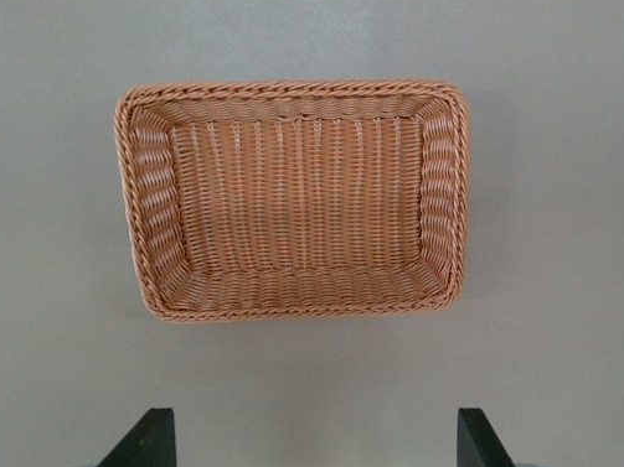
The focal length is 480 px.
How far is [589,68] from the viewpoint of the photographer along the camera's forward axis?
50.9 cm

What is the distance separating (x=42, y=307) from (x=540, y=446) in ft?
2.186

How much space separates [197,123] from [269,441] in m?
0.412

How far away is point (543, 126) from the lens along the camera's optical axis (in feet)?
1.726

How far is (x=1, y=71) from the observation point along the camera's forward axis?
1.683 feet

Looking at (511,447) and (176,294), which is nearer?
(176,294)

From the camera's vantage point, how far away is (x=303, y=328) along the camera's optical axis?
59.0 cm

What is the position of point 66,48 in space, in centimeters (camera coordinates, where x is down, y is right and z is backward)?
(-18.8, -24.9, -50.7)

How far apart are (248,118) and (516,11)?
30.7cm

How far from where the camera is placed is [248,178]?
539 millimetres

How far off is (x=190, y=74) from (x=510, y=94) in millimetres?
346

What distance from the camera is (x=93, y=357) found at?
23.62 inches

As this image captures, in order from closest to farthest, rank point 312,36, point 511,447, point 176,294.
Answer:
point 312,36, point 176,294, point 511,447

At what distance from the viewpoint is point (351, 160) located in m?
0.534

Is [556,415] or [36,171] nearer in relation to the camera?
[36,171]

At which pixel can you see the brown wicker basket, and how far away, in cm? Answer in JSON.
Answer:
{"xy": [145, 218], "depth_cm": 50.1}

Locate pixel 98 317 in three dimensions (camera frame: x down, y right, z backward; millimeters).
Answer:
(100, -252, -586)

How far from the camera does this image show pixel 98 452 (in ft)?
2.086
